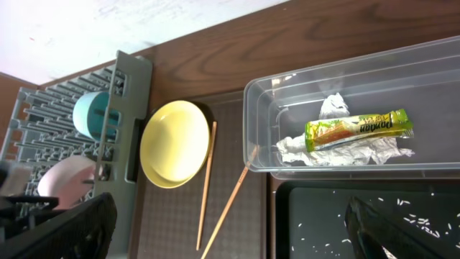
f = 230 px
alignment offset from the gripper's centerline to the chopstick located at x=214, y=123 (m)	0.029 to the left / 0.114 down
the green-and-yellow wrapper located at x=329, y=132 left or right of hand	right
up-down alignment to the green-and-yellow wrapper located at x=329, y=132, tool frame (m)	0.072 down
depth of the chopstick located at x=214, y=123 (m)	0.467
